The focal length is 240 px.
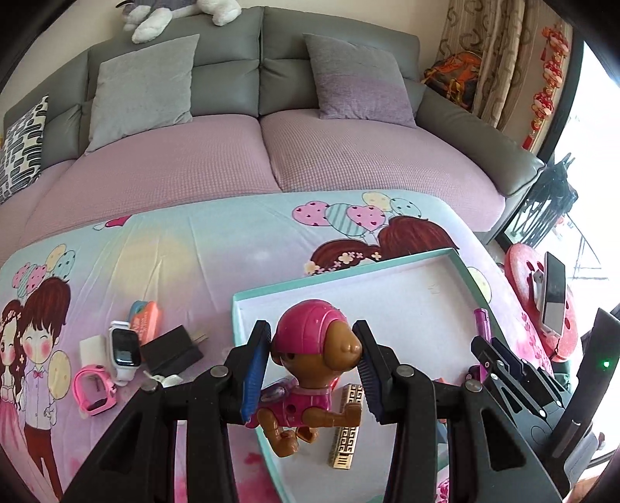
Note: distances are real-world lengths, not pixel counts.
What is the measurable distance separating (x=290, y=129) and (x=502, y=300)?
65.4 cm

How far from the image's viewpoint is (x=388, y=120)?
2.345 ft

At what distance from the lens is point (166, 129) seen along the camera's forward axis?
1.742ft

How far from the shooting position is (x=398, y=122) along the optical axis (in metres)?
0.729

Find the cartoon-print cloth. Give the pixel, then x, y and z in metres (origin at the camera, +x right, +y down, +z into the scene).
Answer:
[194, 252], at (-0.148, -0.019, 0.282)

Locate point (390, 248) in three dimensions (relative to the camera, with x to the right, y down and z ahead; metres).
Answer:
(0.115, -0.026, 0.325)

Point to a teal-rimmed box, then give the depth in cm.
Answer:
(461, 267), 28.0 cm

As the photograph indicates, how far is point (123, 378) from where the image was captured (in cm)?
15.8

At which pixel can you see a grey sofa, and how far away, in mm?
(264, 70), 665 mm

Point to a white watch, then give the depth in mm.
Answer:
(124, 348), 162 mm

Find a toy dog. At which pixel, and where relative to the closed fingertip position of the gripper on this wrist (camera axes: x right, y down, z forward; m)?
(310,348), offset (0.001, -0.001, -0.035)

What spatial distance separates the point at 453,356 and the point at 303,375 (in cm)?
22.2

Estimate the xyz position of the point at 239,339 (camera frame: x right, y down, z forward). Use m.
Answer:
(-0.062, 0.065, 0.200)

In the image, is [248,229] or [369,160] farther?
[369,160]

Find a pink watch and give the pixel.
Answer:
(95, 391)

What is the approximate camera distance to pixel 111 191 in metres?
0.354

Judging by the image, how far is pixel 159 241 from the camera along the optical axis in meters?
0.285

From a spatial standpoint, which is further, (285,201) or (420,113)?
(420,113)

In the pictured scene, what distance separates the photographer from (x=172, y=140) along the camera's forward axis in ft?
1.595

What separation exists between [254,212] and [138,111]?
2.033 feet

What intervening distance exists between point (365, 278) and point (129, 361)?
26.7 cm

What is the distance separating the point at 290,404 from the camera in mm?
97

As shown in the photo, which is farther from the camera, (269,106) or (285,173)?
(269,106)
